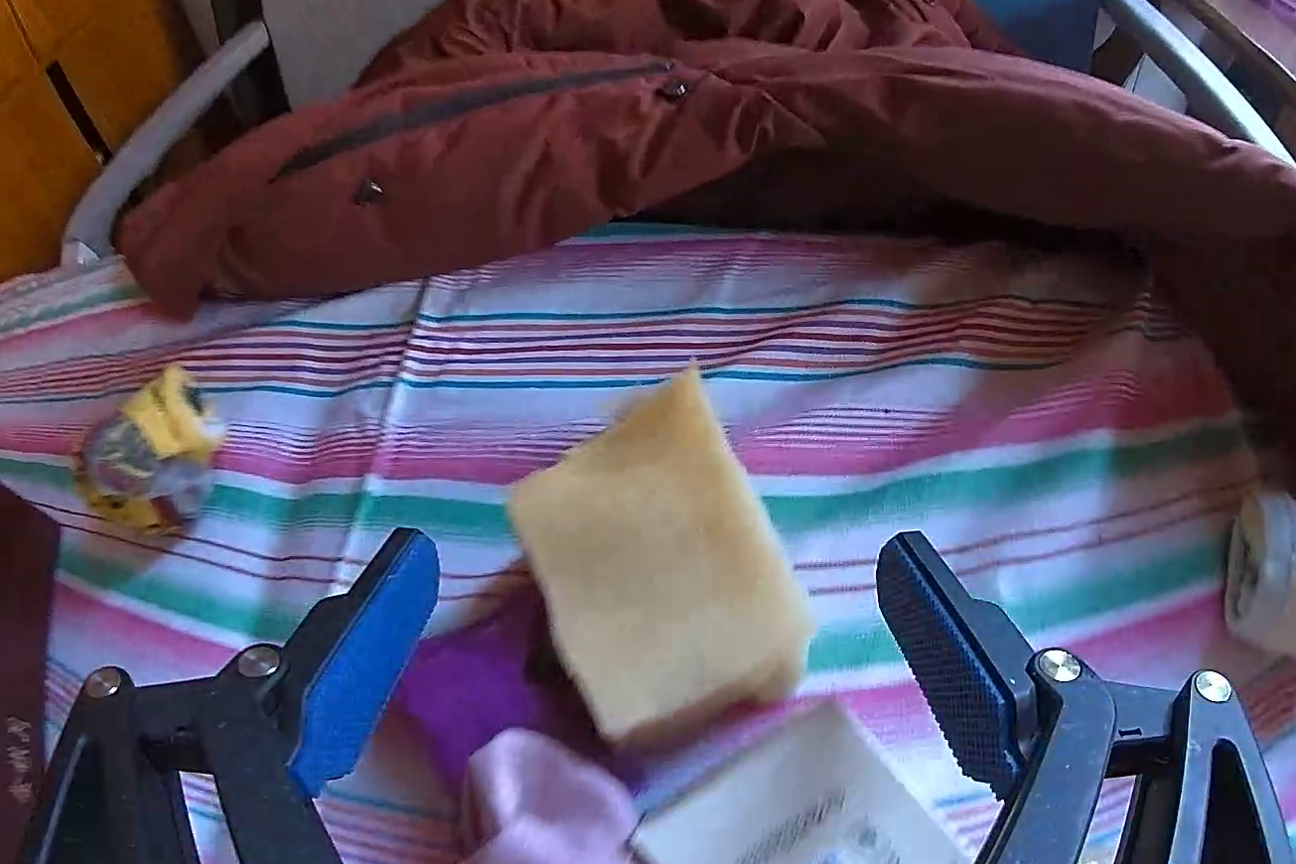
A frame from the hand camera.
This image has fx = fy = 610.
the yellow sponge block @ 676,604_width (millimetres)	54
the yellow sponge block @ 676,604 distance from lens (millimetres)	127
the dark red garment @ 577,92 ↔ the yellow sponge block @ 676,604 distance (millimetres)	185
